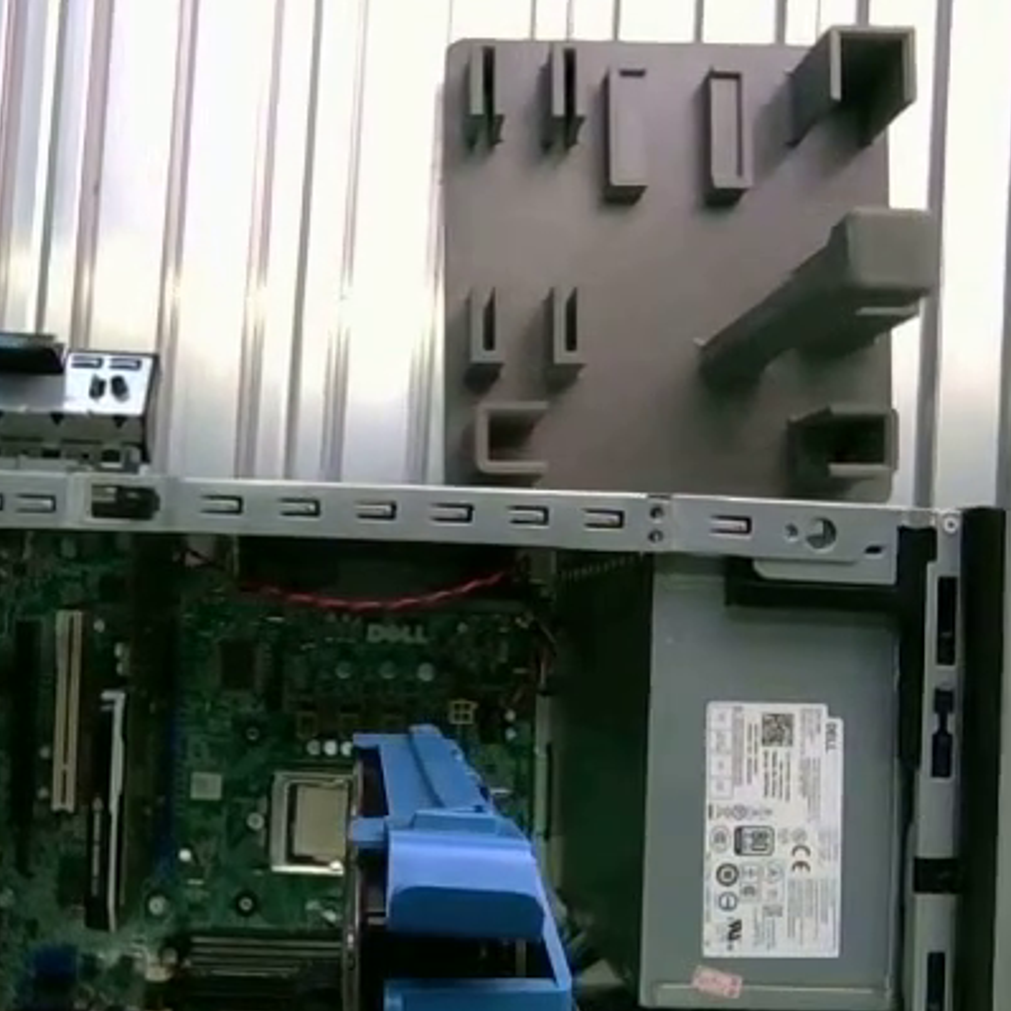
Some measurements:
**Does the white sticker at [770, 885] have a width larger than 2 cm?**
yes

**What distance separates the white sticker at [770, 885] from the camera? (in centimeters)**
~30.5 cm

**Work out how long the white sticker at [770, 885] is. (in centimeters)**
~7.7 cm

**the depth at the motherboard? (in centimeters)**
~44.0 cm

